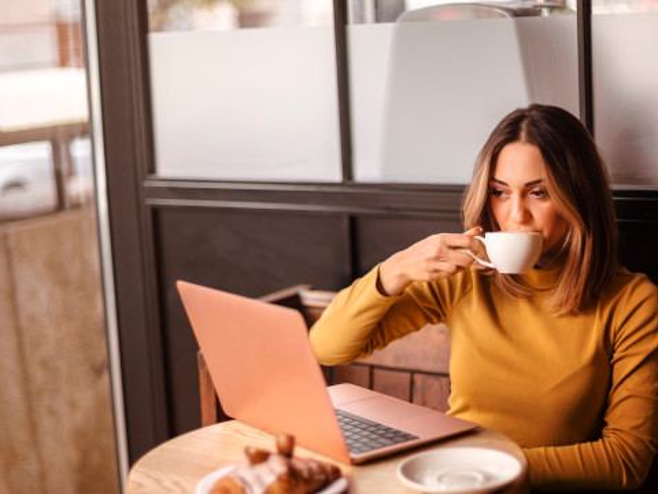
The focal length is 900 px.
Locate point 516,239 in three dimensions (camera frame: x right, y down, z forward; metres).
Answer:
(0.31, -0.01, 1.46)

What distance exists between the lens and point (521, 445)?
1.63 meters

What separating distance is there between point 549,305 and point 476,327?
0.47 ft

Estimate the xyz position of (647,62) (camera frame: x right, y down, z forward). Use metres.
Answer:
(0.67, -0.39, 1.85)

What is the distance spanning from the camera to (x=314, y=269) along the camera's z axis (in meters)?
2.37

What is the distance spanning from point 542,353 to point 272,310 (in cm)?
61

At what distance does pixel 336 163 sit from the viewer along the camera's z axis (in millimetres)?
2288

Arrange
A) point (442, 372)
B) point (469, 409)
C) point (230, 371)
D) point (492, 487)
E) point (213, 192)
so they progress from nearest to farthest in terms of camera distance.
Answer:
point (492, 487) → point (230, 371) → point (469, 409) → point (442, 372) → point (213, 192)

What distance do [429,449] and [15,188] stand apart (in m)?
1.91

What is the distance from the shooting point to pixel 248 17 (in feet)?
7.71

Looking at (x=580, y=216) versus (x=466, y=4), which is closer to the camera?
(x=580, y=216)

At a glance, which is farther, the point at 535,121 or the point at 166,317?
the point at 166,317

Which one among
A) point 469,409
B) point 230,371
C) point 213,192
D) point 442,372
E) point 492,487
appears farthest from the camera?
point 213,192

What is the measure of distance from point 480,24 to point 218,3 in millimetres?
748

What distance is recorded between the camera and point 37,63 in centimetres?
278

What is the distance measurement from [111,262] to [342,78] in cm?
94

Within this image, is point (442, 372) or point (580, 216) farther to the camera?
point (442, 372)

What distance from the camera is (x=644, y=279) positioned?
1.62 meters

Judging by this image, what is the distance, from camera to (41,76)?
2.80 m

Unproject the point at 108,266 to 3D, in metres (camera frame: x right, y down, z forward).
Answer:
(-0.65, 0.06, 2.68)

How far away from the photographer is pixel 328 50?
7.35ft

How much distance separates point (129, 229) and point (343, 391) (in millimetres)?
1191

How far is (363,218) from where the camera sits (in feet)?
7.41
